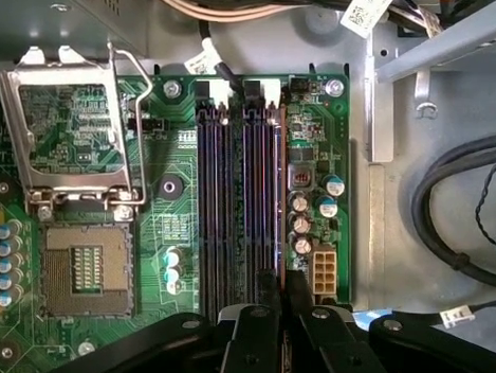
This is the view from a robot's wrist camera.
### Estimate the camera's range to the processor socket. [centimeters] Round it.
19 centimeters

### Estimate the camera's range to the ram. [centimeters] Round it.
18 centimeters

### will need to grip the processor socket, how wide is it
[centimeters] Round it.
4 centimeters

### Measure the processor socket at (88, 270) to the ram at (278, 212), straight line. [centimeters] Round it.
9 centimeters

